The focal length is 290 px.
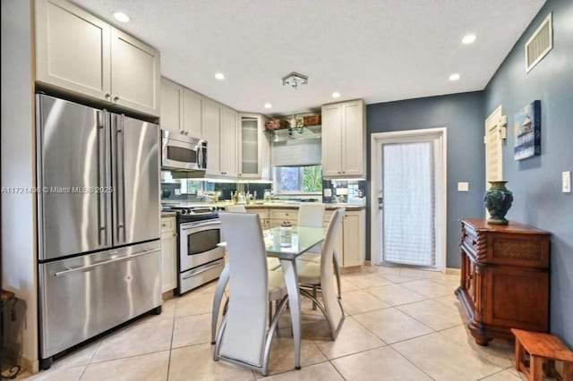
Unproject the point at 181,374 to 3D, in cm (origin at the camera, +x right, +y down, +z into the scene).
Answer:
(-66, 116, 185)

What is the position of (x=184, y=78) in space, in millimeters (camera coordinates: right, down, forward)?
(-1139, -1260, 3291)

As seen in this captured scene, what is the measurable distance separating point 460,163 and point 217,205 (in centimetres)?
327

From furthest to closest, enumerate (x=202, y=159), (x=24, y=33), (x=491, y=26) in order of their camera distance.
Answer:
(x=202, y=159) → (x=491, y=26) → (x=24, y=33)

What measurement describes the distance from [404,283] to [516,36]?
2708 mm

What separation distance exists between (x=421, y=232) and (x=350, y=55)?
2664 mm

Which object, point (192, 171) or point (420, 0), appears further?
point (192, 171)

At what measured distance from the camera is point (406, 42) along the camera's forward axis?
2.54 m

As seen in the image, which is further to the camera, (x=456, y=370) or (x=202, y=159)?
(x=202, y=159)

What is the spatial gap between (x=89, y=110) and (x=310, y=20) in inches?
69.4

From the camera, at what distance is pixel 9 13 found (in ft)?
6.24

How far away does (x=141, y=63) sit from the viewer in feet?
8.38

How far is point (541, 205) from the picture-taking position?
2117 millimetres

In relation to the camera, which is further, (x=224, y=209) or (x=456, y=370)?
(x=224, y=209)

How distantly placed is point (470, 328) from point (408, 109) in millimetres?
2919

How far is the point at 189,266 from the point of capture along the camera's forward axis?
3223mm

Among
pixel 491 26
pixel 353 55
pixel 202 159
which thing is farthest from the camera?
pixel 202 159

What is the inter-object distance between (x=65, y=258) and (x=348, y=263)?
3104 millimetres

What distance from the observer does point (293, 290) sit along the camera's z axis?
6.42 feet

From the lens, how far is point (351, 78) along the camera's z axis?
131 inches

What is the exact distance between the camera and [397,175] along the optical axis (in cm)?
427

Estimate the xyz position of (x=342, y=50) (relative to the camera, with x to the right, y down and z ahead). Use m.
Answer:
(0.51, -1.27, 2.67)

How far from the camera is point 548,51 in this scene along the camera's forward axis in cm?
200
